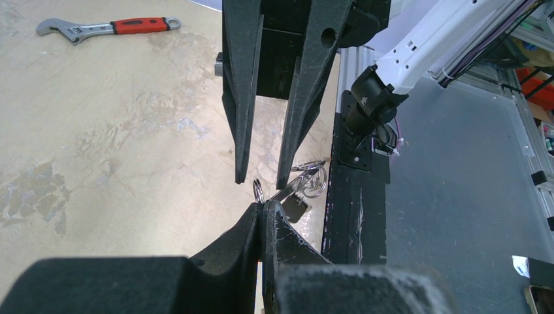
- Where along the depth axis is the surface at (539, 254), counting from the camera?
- about 56.0 cm
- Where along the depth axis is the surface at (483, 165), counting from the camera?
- about 64.7 cm
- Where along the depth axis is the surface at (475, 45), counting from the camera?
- about 66.7 cm
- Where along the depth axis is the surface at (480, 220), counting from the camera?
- about 56.4 cm
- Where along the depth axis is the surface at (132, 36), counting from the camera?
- about 57.3 cm
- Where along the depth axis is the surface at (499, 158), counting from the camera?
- about 67.5 cm
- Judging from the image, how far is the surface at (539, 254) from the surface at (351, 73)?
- about 54.7 cm
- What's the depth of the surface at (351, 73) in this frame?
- about 69.1 cm
